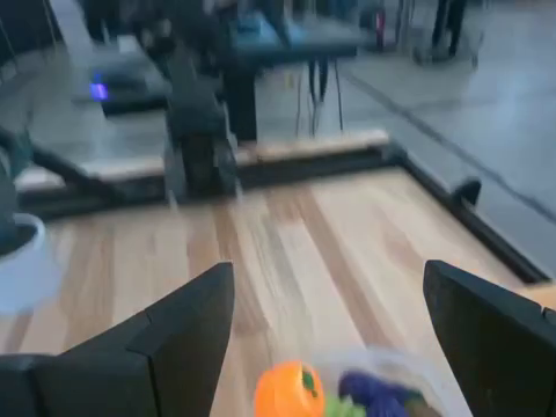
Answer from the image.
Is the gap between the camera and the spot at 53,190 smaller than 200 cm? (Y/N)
Y
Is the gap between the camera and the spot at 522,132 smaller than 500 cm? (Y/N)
Y
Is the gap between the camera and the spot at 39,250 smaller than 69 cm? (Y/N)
Y
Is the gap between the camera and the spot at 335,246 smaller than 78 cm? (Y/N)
Y
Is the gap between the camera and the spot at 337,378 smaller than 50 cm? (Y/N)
Y
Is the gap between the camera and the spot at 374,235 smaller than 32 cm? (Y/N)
N
